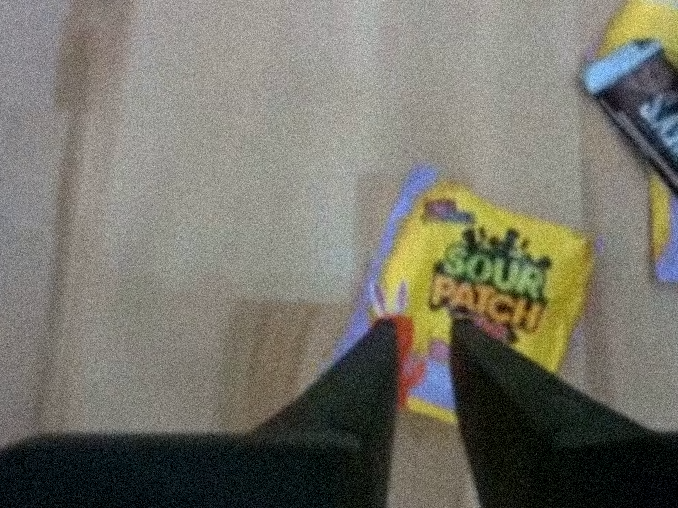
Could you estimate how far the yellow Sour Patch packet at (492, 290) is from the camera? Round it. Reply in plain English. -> The yellow Sour Patch packet at (492, 290) is at a depth of 15 cm.
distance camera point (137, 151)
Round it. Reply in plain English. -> Along the camera's viewing axis, point (137, 151) is 17 cm out.
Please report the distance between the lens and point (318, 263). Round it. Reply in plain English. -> The camera sees point (318, 263) at a depth of 16 cm.
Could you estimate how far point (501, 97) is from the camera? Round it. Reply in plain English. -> Point (501, 97) lies at roughly 17 cm from the camera.
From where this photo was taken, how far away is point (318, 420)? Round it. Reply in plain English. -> Measured from the camera, point (318, 420) is 6 cm away.
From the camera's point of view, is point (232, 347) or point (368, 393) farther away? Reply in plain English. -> As for point (368, 393) and point (232, 347), the farther away is point (232, 347).
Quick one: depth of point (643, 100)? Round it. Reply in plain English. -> The distance between the lens and point (643, 100) is 16 cm.
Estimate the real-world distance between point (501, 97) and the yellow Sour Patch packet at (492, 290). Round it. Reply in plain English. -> The yellow Sour Patch packet at (492, 290) lies at a distance from point (501, 97) of about 8 cm.
